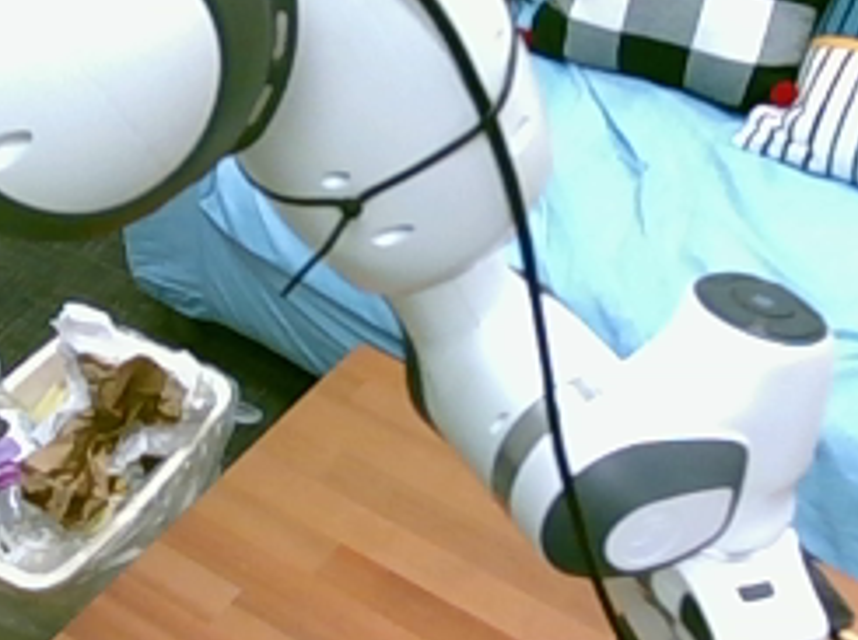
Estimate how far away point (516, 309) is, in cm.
73.2
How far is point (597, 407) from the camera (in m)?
0.683
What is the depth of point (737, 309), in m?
0.688
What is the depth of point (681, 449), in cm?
67.1
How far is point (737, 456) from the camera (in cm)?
68.4
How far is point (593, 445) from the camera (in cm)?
67.0
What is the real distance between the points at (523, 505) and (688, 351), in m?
0.109
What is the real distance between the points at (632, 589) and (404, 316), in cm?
39.7
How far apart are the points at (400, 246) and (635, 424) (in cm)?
22.2
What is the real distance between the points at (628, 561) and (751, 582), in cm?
11.1
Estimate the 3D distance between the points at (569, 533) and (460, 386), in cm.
10.3
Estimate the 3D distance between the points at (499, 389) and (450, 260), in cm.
22.1
